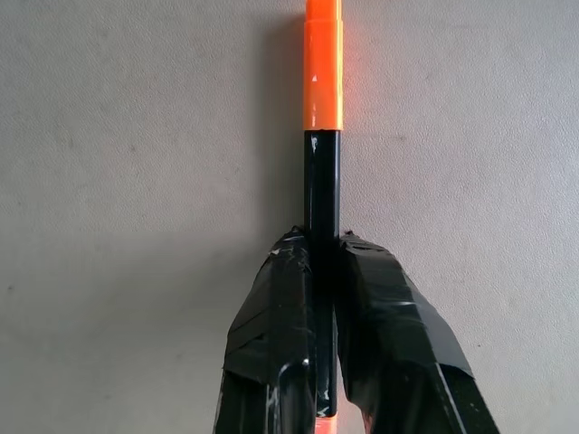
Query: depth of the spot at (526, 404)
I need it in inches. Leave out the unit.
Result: 5
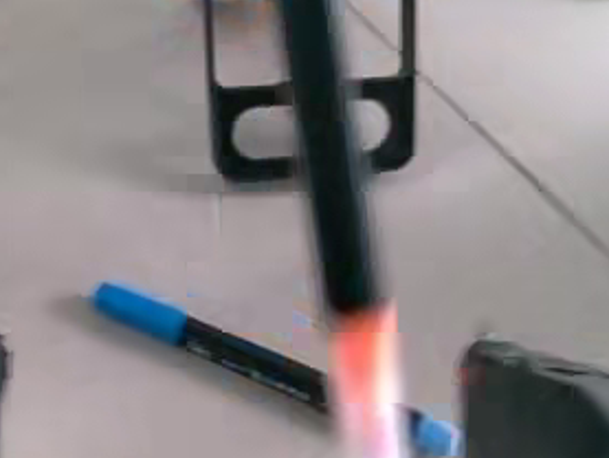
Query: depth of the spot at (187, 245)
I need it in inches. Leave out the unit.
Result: 12
